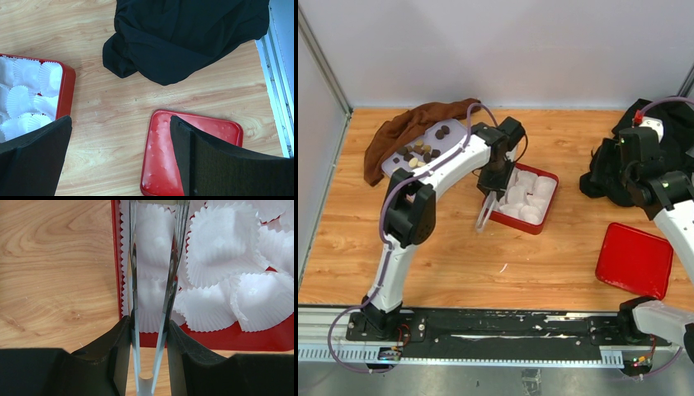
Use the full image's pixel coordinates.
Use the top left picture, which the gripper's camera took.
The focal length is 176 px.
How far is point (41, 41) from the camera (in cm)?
39.6
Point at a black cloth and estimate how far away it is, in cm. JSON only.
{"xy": [184, 37], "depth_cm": 33.4}
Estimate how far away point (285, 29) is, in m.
0.385
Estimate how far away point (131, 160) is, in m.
0.376
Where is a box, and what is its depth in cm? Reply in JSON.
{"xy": [67, 85], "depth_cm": 35.6}
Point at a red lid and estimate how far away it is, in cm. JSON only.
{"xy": [164, 159], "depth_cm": 36.9}
